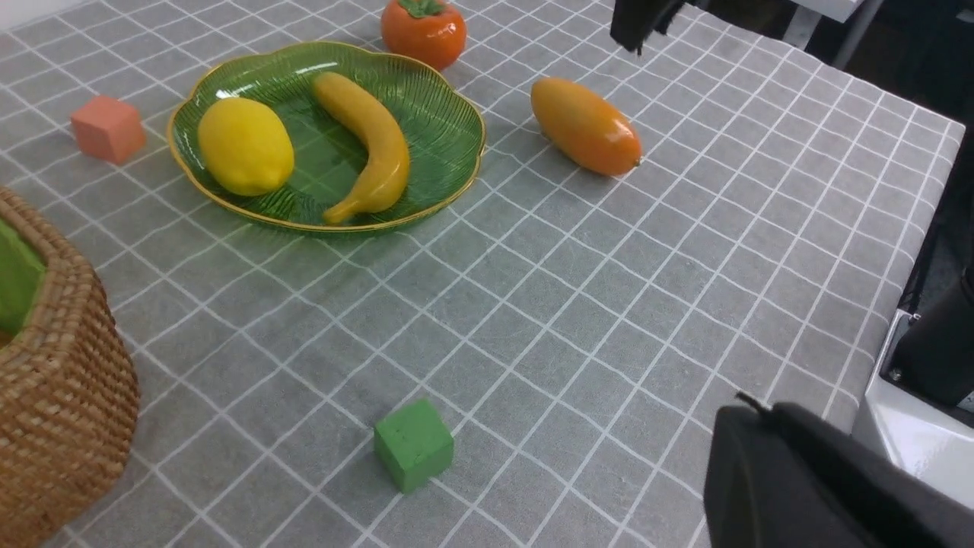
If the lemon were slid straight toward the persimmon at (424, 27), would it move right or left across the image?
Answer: right
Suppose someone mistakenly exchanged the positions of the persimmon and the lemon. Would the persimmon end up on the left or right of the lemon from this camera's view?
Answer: left
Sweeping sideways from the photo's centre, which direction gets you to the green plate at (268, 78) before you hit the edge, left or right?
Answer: left
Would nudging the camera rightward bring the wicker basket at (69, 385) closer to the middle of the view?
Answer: no
